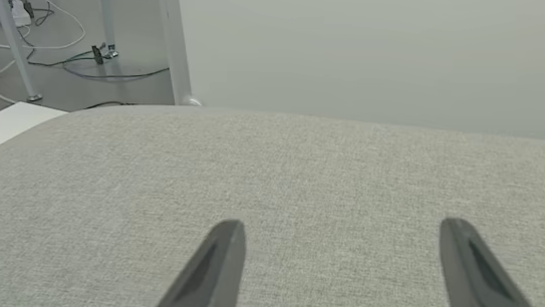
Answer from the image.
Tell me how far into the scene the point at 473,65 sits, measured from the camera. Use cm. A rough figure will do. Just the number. 59
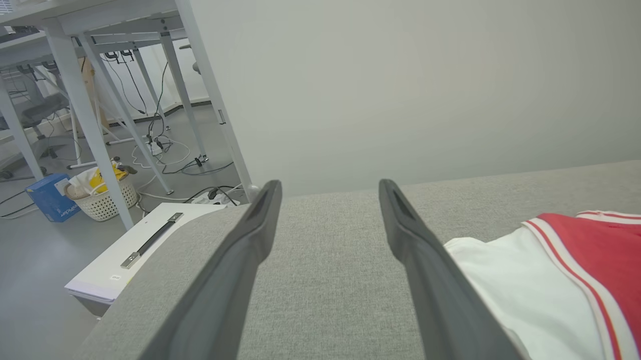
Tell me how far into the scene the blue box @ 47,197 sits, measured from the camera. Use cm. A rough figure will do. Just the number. 108
